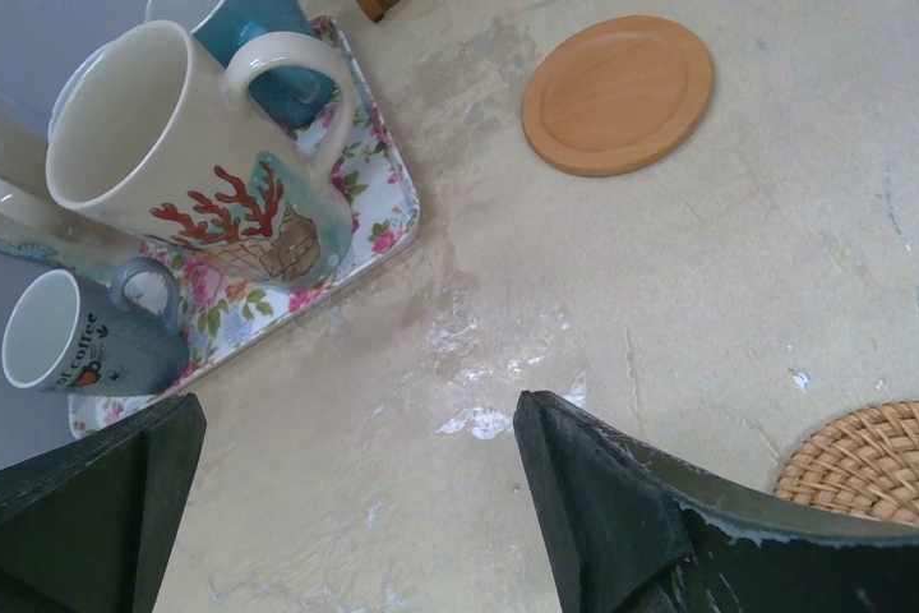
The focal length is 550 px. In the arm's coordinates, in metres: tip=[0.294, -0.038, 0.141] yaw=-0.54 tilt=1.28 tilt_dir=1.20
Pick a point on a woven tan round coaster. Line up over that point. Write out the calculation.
Woven tan round coaster: pixel (853, 471)
Where the gripper would land: (506, 462)
Gap right in the picture ~ 0.123 m
Gap up in the picture ~ -0.013 m
Picture right, in the arm's axes = (cos(yaw), sin(yaw)) = (cos(-0.54), sin(-0.54)) = (0.858, -0.514)
Picture up, in the arm's axes = (-sin(yaw), cos(yaw)) = (0.514, 0.858)
Move = gap right * picture right + gap up * picture up = 0.123 * (0.858, -0.514) + (-0.013) * (0.514, 0.858) = (0.099, -0.074) m
Target = tip + move = (0.294, -0.038) + (0.099, -0.074) = (0.393, -0.112) m
Length of the move = sqrt(0.099**2 + (-0.074)**2) = 0.124 m
Lined up before the move (within 0.02 m)? 0.124 >= 0.02, so no
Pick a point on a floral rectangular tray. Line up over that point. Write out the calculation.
Floral rectangular tray: pixel (236, 309)
Where the gripper would land: (506, 462)
Gap right in the picture ~ -0.169 m
Gap up in the picture ~ 0.107 m
Picture right, in the arm's axes = (cos(yaw), sin(yaw)) = (cos(-0.54), sin(-0.54)) = (0.858, -0.514)
Picture up, in the arm's axes = (-sin(yaw), cos(yaw)) = (0.514, 0.858)
Move = gap right * picture right + gap up * picture up = -0.169 * (0.858, -0.514) + 0.107 * (0.514, 0.858) = (-0.090, 0.179) m
Target = tip + move = (0.294, -0.038) + (-0.090, 0.179) = (0.204, 0.141) m
Length of the move = sqrt((-0.090)**2 + 0.179**2) = 0.200 m
Lined up before the move (within 0.02 m)? 0.200 >= 0.02, so no
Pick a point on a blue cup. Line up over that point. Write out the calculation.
Blue cup: pixel (289, 107)
Where the gripper would land: (506, 462)
Gap right in the picture ~ -0.113 m
Gap up in the picture ~ 0.228 m
Picture right, in the arm's axes = (cos(yaw), sin(yaw)) = (cos(-0.54), sin(-0.54)) = (0.858, -0.514)
Picture up, in the arm's axes = (-sin(yaw), cos(yaw)) = (0.514, 0.858)
Move = gap right * picture right + gap up * picture up = -0.113 * (0.858, -0.514) + 0.228 * (0.514, 0.858) = (0.020, 0.254) m
Target = tip + move = (0.294, -0.038) + (0.020, 0.254) = (0.314, 0.216) m
Length of the move = sqrt(0.020**2 + 0.254**2) = 0.255 m
Lined up before the move (within 0.02 m)? 0.255 >= 0.02, so no
